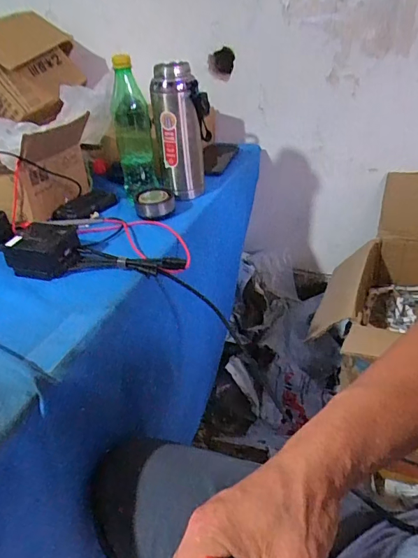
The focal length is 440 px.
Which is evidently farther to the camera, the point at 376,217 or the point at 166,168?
the point at 376,217

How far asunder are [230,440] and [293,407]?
18.1cm

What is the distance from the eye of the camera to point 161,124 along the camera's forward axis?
0.73 m

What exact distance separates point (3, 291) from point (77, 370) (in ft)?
0.60

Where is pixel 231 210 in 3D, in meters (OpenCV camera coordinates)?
(0.047, -0.144, 0.927)

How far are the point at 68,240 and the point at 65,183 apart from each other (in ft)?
0.62

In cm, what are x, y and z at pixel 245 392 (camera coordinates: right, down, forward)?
(9.3, 28.8, 111.4)

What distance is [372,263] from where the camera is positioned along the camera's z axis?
1001mm

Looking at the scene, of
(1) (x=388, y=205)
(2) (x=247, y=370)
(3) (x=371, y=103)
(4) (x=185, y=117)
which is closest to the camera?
(4) (x=185, y=117)

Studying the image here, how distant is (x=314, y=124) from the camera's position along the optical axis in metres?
0.97

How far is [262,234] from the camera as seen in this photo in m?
1.09

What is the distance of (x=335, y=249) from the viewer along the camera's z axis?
3.618 feet

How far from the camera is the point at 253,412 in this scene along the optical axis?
1.12 m

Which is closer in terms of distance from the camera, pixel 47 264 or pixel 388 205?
pixel 47 264

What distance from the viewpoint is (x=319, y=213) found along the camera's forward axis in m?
1.05

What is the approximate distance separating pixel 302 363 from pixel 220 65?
73.0 cm

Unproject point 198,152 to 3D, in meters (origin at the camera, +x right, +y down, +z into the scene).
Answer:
(-0.019, -0.220, 0.765)

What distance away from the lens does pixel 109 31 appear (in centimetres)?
117.0

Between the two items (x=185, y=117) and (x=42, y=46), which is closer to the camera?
(x=185, y=117)

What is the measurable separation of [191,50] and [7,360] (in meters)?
0.86

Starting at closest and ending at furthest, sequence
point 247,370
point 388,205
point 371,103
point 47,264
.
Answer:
1. point 47,264
2. point 371,103
3. point 388,205
4. point 247,370

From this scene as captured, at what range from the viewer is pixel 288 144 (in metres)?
1.04

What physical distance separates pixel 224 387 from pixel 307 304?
30.1 cm
